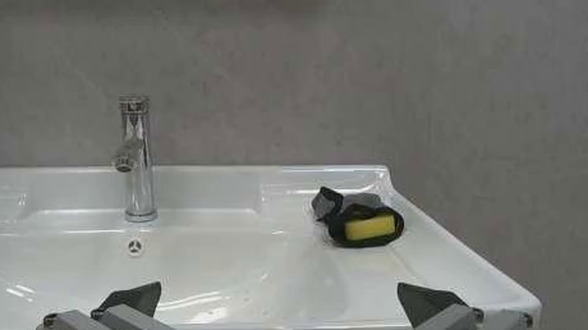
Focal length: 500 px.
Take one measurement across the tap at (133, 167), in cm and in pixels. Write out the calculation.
Physical size ≈ 19.3 cm
Endpoints: (128, 95), (137, 221)
Size in the image = √((137 − 128)² + (221 − 95)²) = 126 px
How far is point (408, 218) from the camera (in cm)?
68.1
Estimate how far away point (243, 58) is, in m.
0.804
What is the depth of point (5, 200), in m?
0.782
